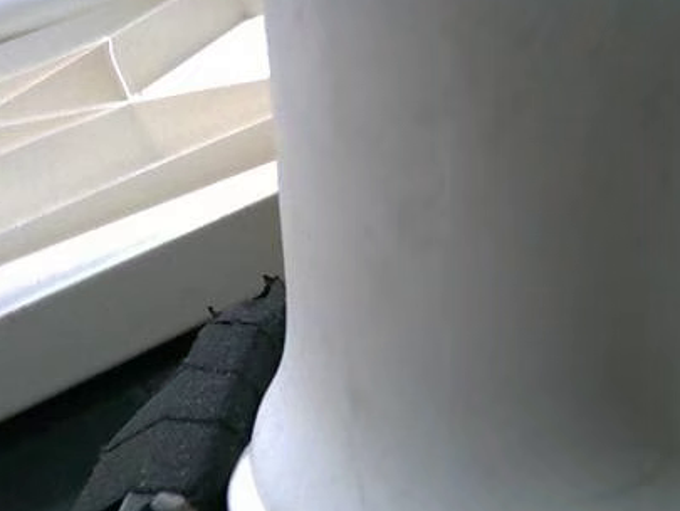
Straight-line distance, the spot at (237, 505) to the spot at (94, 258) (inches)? 5.4in
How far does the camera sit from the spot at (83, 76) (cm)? 35.5cm
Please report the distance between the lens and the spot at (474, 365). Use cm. 5.5cm
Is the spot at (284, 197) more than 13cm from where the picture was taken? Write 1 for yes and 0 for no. 0
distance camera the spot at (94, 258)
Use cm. 18.9cm
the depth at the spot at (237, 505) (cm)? 6.4cm
